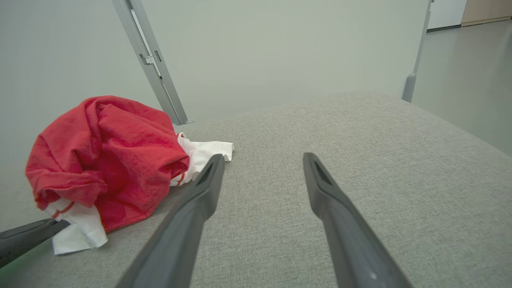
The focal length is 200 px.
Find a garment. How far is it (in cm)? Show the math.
Position in the image: (108, 156)
Edge pixels: (81, 103), (152, 212)
Size in pixels = √((152 − 81)² + (212 − 103)²) = 130 px
Actual size ≈ 13.8 cm
Distance from the camera = focal length × actual size / size in pixels = 200 × 13.8 / 130 = 21.2 cm
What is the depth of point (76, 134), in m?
0.185
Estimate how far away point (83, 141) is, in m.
0.182
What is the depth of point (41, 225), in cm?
20.9
